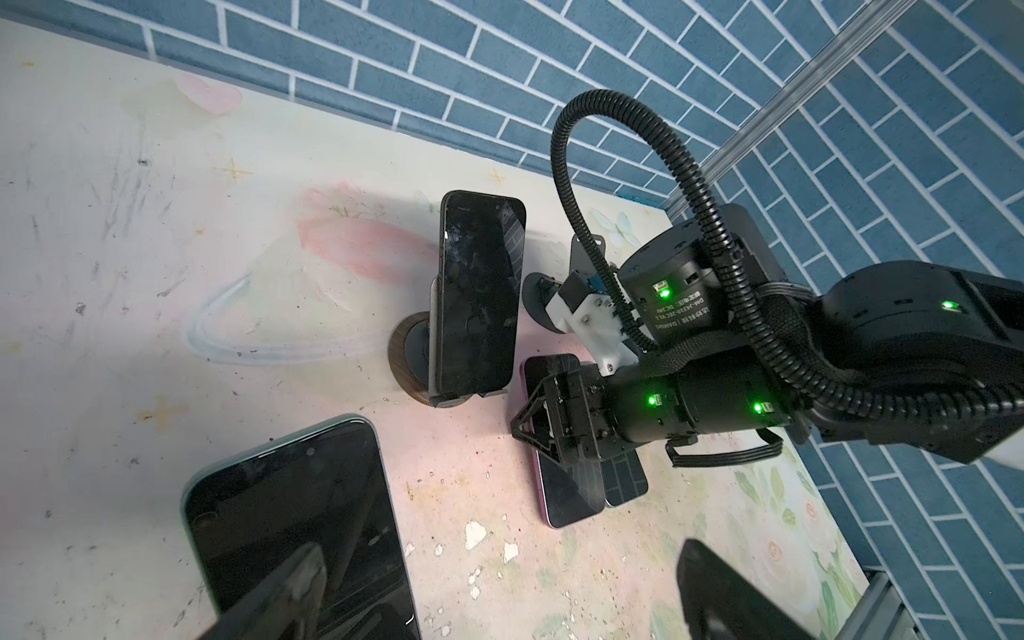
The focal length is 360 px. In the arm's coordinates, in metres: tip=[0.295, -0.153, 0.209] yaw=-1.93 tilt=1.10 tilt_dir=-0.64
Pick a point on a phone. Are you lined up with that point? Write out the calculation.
Phone: at (304, 489)
Spot straight below the gripper: (385, 577)
Error right in the image ≈ -0.045 m
Error up in the image ≈ 0.027 m
Image right, in the arm's axes = (cos(yaw), sin(yaw)) = (cos(-1.93), sin(-1.93)) = (-0.352, -0.936)
Image up, in the arm's axes = (-sin(yaw), cos(yaw)) = (0.936, -0.352)
Move = error right × image right + error up × image up = -0.045 × (-0.352, -0.936) + 0.027 × (0.936, -0.352) = (0.041, 0.033) m
New position = tip + move = (0.295, -0.153) + (0.041, 0.033) = (0.336, -0.120) m
Length of the move = √(0.041² + 0.033²) = 0.053 m
Lined up (within 0.02 m)? 0.053 ≥ 0.02, so no
